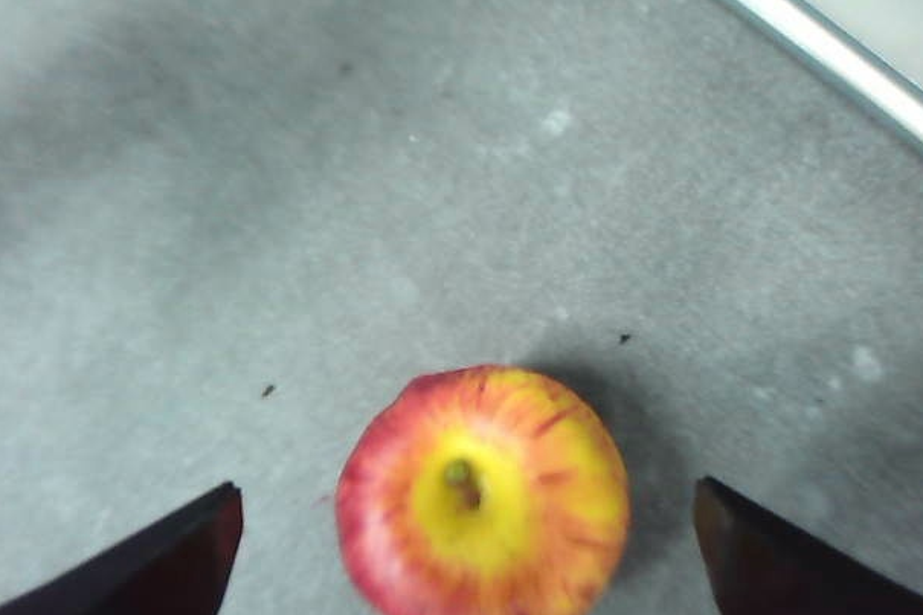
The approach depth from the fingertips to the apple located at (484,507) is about 26 mm.
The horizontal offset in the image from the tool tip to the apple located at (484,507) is 3 mm right.
